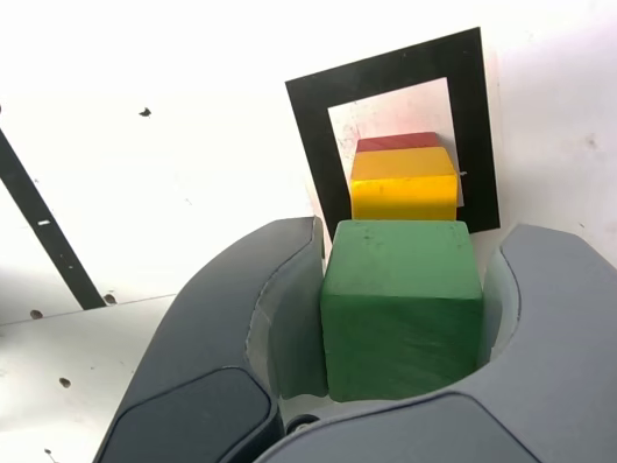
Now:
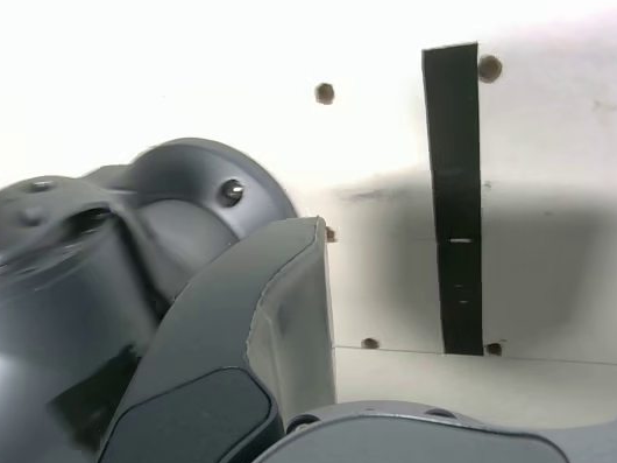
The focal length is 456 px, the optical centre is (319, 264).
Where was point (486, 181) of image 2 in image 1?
[34, 178]
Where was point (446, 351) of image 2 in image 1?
[83, 308]
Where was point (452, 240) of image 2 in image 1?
[39, 223]
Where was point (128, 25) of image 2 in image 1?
out of view
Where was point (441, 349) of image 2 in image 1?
[80, 307]
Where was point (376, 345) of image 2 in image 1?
[40, 315]
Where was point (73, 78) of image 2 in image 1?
out of view
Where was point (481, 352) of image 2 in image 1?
[104, 304]
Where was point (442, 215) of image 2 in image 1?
[23, 207]
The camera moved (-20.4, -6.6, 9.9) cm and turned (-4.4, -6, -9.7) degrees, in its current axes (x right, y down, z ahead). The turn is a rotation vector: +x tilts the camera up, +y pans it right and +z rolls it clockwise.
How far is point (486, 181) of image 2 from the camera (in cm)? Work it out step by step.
In image 1: (34, 178)
Lens distortion: small
With the camera's turn undone = (34, 178) rotated by (4.4, 6, 9.7) degrees = (112, 106)
Disparity in x = 112 − 486 = -374 px
Pixels from centre = 112 − 319 = -207 px
Depth = (focal length × move right − pixels from centre × move ahead) / disparity = (456 × (-20.4) − (-207) × 9.9) / (-374) = (-9302.4 − (-2049.3)) / (-374) = -7253.1 / (-374) = 19.4 cm
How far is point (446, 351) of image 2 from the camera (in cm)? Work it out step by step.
In image 1: (83, 308)
Lens distortion: small
With the camera's turn undone = (83, 308) rotated by (4.4, 6, 9.7) degrees = (140, 237)
Disparity in x = 140 − 446 = -306 px
Pixels from centre = 140 − 319 = -179 px
Depth = (focal length × move right − pixels from centre × move ahead) / disparity = (456 × (-20.4) − (-179) × 9.9) / (-306) = (-9302.4 − (-1772.1)) / (-306) = -7530.3 / (-306) = 24.6 cm
